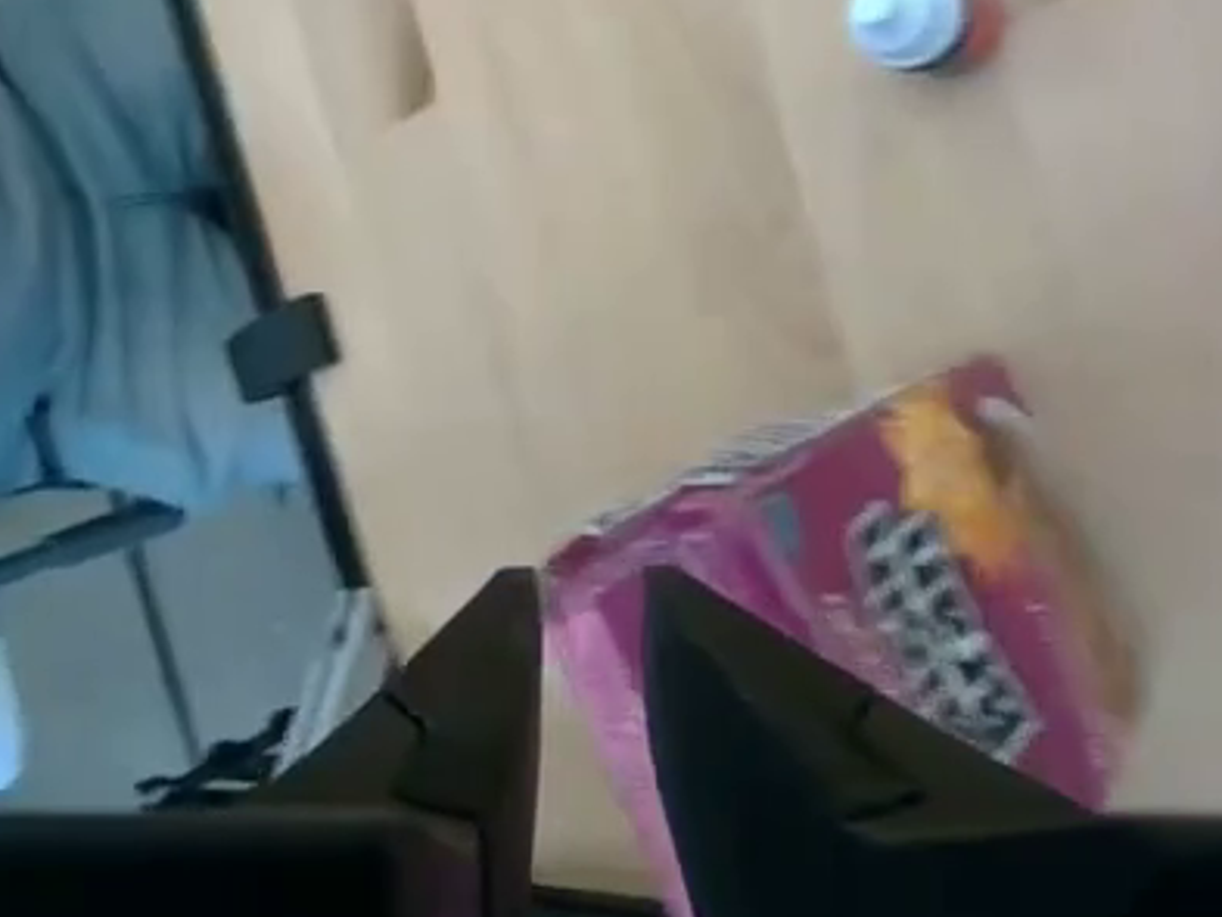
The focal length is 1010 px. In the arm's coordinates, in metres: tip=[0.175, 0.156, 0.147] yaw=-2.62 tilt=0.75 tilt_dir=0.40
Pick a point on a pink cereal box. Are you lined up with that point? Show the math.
Pink cereal box: at (918, 617)
Where the gripper would land, going straight down: (780, 503)
Error right in the picture ≈ 0.015 m
Error up in the picture ≈ -0.019 m
Picture right, in the arm's axes = (cos(yaw), sin(yaw)) = (cos(-2.62), sin(-2.62)) = (-0.867, -0.498)
Picture up, in the arm's axes = (-sin(yaw), cos(yaw)) = (0.498, -0.867)
Move = error right × picture right + error up × picture up = 0.015 × (-0.867, -0.498) + (-0.019) × (0.498, -0.867) = (-0.022, 0.009) m
New position = tip + move = (0.175, 0.156) + (-0.022, 0.009) = (0.153, 0.165) m
Distance to move = √((-0.022)² + 0.009²) = 0.024 m
Lined up (within 0.02 m)? 0.024 ≥ 0.02, so no
